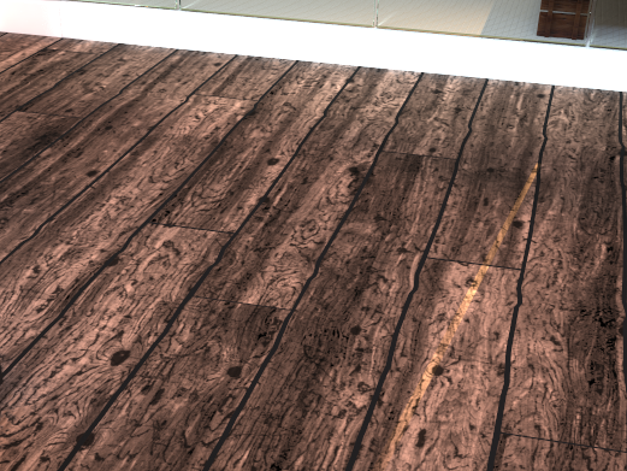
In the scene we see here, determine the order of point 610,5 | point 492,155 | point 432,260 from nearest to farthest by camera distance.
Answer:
1. point 432,260
2. point 492,155
3. point 610,5

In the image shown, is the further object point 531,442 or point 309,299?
point 309,299

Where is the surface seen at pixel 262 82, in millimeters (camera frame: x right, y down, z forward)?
(-159, -483, 3380)

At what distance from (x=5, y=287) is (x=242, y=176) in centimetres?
74

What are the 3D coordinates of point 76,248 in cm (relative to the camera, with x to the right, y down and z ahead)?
(-51, 3, 231)

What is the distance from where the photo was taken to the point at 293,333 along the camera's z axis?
201 cm

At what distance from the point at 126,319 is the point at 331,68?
171 centimetres

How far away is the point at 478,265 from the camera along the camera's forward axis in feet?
7.47

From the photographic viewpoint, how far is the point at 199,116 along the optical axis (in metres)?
3.08

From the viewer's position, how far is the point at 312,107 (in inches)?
125

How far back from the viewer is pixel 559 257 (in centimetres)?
232

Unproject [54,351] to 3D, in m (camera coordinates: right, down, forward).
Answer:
(-0.47, 0.21, 1.94)

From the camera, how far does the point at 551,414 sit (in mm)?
1796

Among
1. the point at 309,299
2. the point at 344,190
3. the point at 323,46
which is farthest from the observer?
the point at 323,46

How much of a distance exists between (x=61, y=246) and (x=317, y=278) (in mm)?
564

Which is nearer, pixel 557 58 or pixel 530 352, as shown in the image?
pixel 530 352

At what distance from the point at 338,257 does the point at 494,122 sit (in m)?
1.00

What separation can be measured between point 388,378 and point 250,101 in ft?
4.96

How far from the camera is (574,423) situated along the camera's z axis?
5.83 feet

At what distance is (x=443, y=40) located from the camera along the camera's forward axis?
3.46 metres

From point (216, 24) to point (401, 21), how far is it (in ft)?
2.07

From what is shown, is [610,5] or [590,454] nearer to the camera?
[590,454]

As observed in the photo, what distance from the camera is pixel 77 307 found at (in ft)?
6.83
